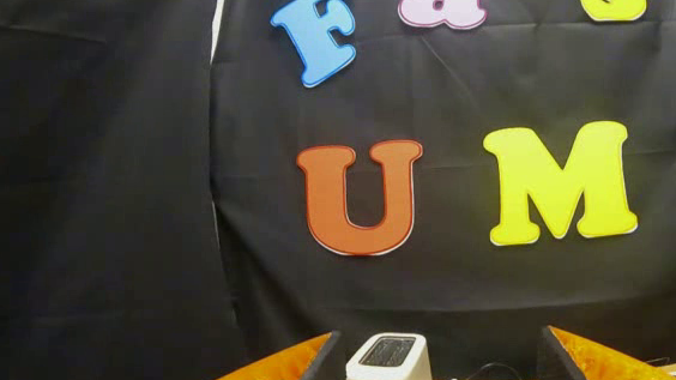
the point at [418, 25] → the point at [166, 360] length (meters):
1.107
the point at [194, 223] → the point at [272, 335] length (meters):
0.379
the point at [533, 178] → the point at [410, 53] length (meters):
0.437
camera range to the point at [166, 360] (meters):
0.790
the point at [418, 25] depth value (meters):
0.834
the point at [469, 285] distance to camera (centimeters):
76.5
